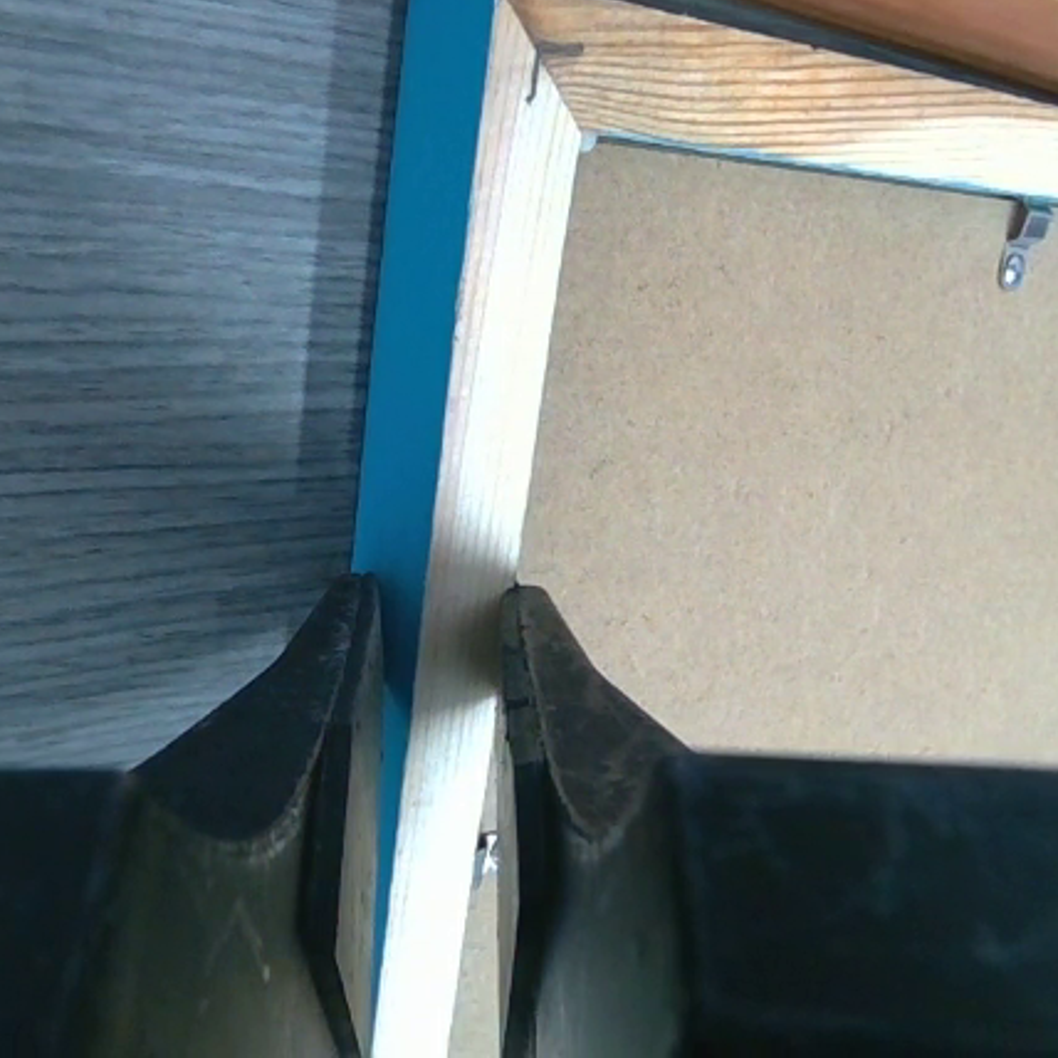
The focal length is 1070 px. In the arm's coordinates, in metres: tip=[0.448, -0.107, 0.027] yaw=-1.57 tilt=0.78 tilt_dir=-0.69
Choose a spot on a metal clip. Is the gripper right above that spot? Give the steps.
Metal clip: at (1036, 216)
Spot straight below the gripper: (431, 599)
Gap right in the picture ≈ 0.127 m
Gap up in the picture ≈ 0.048 m
Picture right, in the arm's axes = (cos(yaw), sin(yaw)) = (cos(-1.57), sin(-1.57)) = (0.001, -1.000)
Picture up, in the arm's axes = (-sin(yaw), cos(yaw)) = (1.000, 0.001)
Move = gap right × picture right + gap up × picture up = 0.127 × (0.001, -1.000) + 0.048 × (1.000, 0.001) = (0.048, -0.127) m
New position = tip + move = (0.448, -0.107) + (0.048, -0.127) = (0.496, -0.234) m
Length of the move = √(0.048² + (-0.127)²) = 0.136 m
Lined up (within 0.02 m)? 0.136 ≥ 0.02, so no
